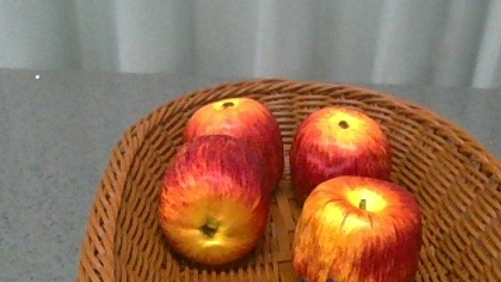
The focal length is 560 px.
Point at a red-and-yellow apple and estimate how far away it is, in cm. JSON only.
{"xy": [357, 239], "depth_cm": 27.2}
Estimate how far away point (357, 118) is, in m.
0.38
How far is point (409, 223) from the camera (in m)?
0.28
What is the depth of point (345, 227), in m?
0.27
